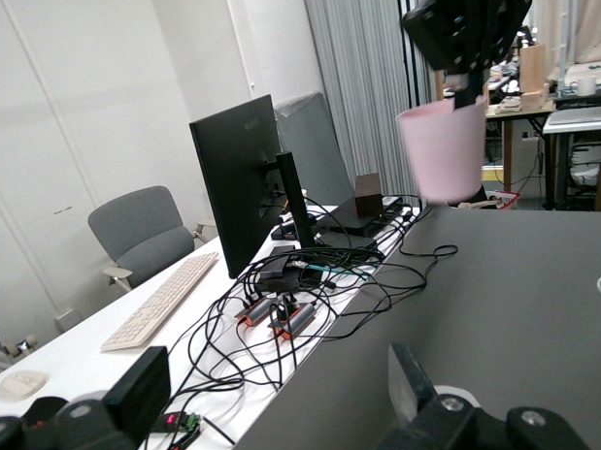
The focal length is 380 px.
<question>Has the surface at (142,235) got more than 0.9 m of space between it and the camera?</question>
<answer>Yes</answer>
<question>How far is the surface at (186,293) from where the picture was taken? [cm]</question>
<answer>About 106.5 cm</answer>
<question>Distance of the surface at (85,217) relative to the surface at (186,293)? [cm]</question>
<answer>About 136.8 cm</answer>
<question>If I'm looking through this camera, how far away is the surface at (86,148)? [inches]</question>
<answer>About 82.0 in</answer>
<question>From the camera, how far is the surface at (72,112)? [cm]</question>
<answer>About 202.0 cm</answer>
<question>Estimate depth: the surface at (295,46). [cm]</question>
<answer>About 234.2 cm</answer>
